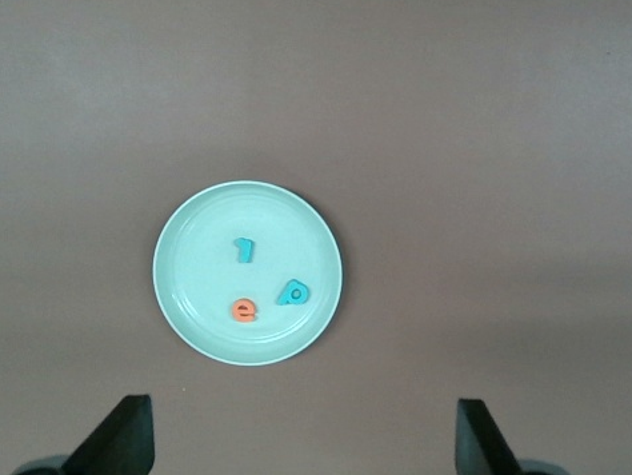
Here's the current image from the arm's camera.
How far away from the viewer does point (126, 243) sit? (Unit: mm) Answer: roughly 577 mm
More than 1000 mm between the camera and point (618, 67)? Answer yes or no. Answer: no
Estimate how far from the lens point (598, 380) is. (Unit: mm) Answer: roughly 567 mm
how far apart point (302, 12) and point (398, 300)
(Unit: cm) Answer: roughly 32 cm
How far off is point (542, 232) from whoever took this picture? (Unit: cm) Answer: roughly 54 cm
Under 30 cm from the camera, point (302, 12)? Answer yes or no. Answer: no
